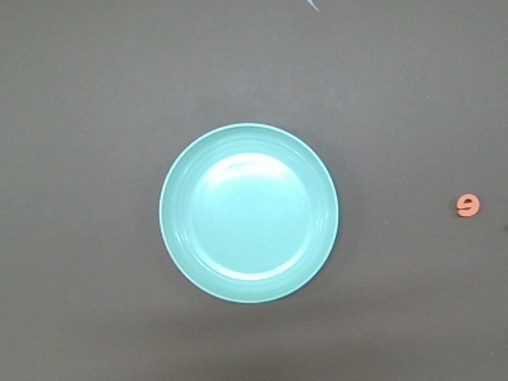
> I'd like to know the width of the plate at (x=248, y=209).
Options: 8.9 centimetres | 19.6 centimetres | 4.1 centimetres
19.6 centimetres
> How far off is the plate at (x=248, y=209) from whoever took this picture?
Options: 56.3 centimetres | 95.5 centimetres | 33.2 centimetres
56.3 centimetres
